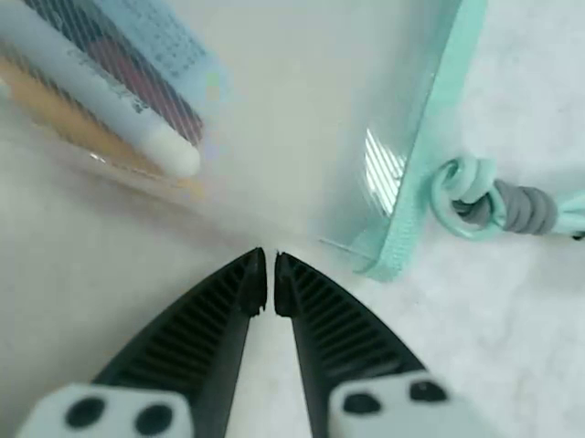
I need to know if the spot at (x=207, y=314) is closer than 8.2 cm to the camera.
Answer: Nope
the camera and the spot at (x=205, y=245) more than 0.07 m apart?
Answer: Yep
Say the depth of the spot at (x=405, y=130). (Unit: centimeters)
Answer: About 18.0 cm
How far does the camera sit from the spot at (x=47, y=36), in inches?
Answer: About 4.6 in
